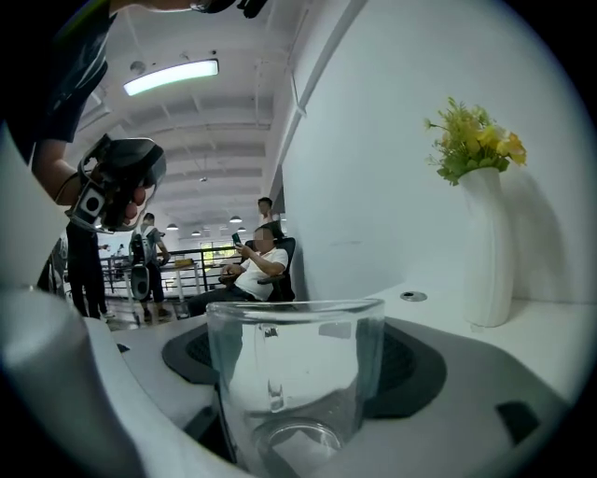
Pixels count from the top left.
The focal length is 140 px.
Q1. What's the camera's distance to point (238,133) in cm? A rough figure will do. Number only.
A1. 248

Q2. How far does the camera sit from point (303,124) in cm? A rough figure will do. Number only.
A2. 103

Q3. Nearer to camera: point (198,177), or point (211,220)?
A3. point (198,177)

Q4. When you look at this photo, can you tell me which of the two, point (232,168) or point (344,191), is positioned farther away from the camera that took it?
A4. point (232,168)

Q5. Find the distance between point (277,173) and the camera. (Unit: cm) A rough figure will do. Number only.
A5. 210

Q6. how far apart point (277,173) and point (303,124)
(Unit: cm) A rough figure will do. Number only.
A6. 113

